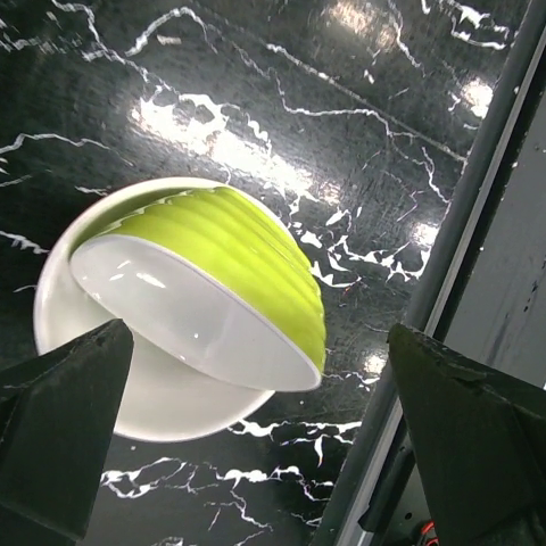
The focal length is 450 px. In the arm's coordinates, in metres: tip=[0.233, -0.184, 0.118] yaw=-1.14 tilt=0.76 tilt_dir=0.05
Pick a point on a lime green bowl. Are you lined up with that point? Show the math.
Lime green bowl: at (237, 267)
Going straight down, the gripper lands at: (262, 334)
Gap right in the image ≈ -0.008 m
Gap up in the image ≈ 0.023 m
Image right, in the arm's axes = (cos(yaw), sin(yaw)) = (cos(-1.14), sin(-1.14)) = (0.418, -0.909)
Image up, in the arm's axes = (-sin(yaw), cos(yaw)) = (0.909, 0.418)
Move = gap right × image right + gap up × image up = -0.008 × (0.418, -0.909) + 0.023 × (0.909, 0.418) = (0.018, 0.017) m
Goal = tip + move = (0.233, -0.184) + (0.018, 0.017) = (0.251, -0.167) m
Length of the move = √(0.018² + 0.017²) = 0.025 m
Lined up (within 0.02 m)? 0.025 ≥ 0.02, so no
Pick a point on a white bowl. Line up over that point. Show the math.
White bowl: at (173, 403)
Going straight down, the gripper lands at: (262, 334)
Gap right in the image ≈ -0.022 m
Gap up in the image ≈ -0.049 m
Image right, in the arm's axes = (cos(yaw), sin(yaw)) = (cos(-1.14), sin(-1.14)) = (0.418, -0.909)
Image up, in the arm's axes = (-sin(yaw), cos(yaw)) = (0.909, 0.418)
Move = gap right × image right + gap up × image up = -0.022 × (0.418, -0.909) + (-0.049) × (0.909, 0.418) = (-0.054, 0.000) m
Goal = tip + move = (0.233, -0.184) + (-0.054, 0.000) = (0.179, -0.184) m
Length of the move = √((-0.054)² + 0.000²) = 0.054 m
Lined up to begin with (within 0.02 m)? 0.054 ≥ 0.02, so no
